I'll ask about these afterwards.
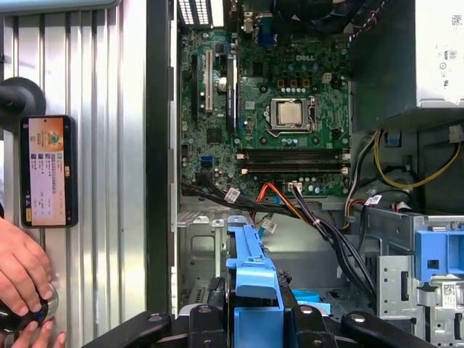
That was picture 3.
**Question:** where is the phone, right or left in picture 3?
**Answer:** left

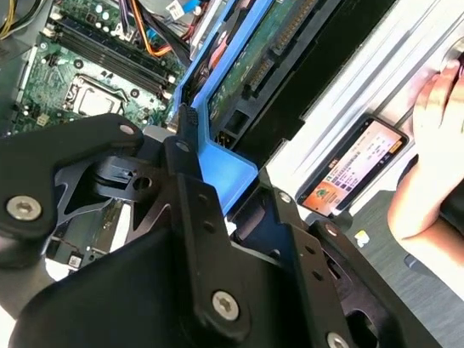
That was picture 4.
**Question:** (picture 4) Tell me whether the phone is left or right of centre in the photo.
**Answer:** right

